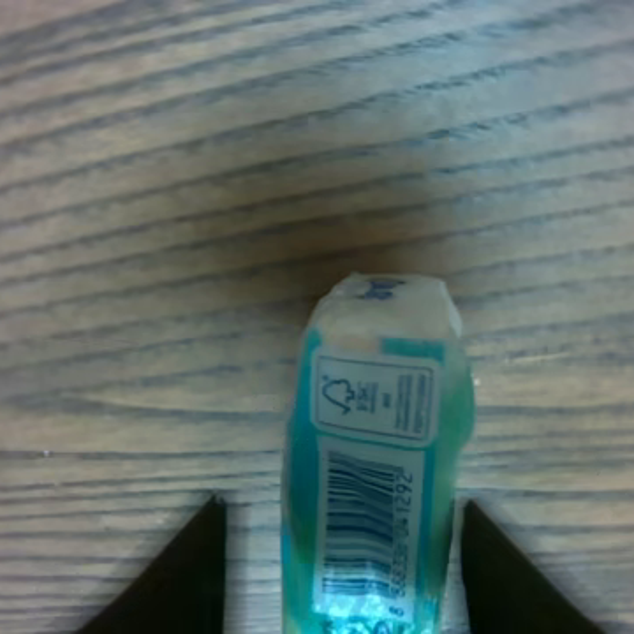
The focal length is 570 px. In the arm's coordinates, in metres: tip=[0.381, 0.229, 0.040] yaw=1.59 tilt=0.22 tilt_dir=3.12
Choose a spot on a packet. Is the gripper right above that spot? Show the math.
Packet: at (383, 421)
Going straight down, the gripper lands at: (358, 523)
Error right in the image: about 0.003 m
Error up in the image: about 0.024 m
Image right, in the arm's axes = (cos(yaw), sin(yaw)) = (cos(1.59), sin(1.59)) = (-0.019, 1.000)
Image up, in the arm's axes = (-sin(yaw), cos(yaw)) = (-1.000, -0.019)
Move = error right * image right + error up * image up = 0.003 * (-0.019, 1.000) + 0.024 * (-1.000, -0.019) = (-0.024, 0.003) m
New position = tip + move = (0.381, 0.229) + (-0.024, 0.003) = (0.357, 0.232) m
Distance to move = sqrt((-0.024)^2 + 0.003^2) = 0.024 m
Lined up (within 0.02 m)? 0.024 >= 0.02, so no
